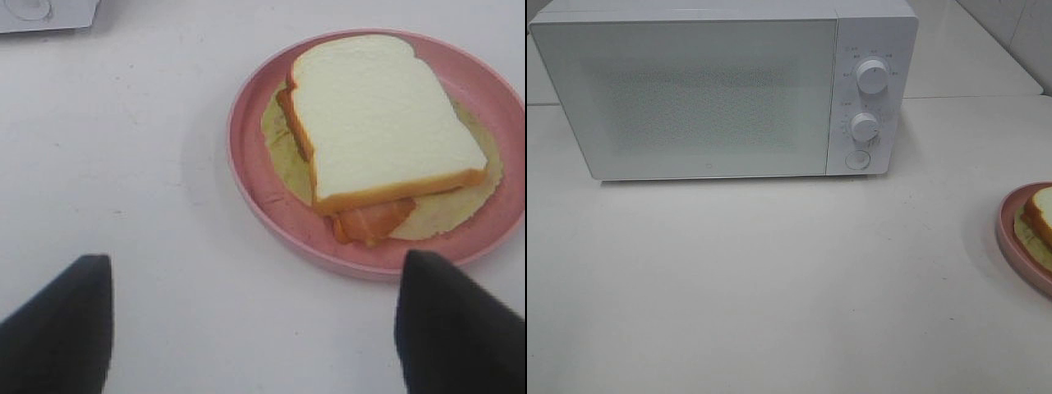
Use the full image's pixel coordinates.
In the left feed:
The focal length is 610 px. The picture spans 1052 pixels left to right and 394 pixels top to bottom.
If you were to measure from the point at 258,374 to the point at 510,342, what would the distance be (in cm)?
28.3

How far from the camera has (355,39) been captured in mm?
435

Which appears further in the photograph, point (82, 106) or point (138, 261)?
point (82, 106)

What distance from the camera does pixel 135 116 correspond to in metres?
0.470

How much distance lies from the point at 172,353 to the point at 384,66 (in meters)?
0.232

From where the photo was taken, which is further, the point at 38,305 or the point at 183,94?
the point at 183,94

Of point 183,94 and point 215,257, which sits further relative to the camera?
point 183,94

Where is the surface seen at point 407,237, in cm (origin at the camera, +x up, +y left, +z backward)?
(-2.5, -8.9, -38.0)

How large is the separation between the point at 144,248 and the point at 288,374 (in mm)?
122

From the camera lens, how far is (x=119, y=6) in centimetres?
54.9

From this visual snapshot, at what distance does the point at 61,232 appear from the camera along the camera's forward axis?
41.3 cm

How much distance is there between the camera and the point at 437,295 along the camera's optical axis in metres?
0.101

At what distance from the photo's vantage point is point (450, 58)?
1.475 feet

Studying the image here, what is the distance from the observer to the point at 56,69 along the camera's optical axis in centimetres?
50.3

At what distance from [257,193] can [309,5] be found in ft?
0.715

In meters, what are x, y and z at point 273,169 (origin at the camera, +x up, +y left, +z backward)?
(0.019, -0.008, -0.418)

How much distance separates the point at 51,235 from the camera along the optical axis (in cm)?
41.2

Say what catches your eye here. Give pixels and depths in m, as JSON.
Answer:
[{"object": "sandwich", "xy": [383, 132], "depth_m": 0.385}]
